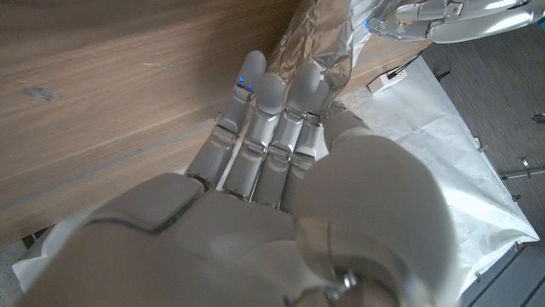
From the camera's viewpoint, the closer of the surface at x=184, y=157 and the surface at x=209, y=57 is the surface at x=209, y=57.
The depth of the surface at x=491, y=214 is 75.0 cm.
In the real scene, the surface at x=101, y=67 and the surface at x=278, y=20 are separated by 18.7 cm, point to point.
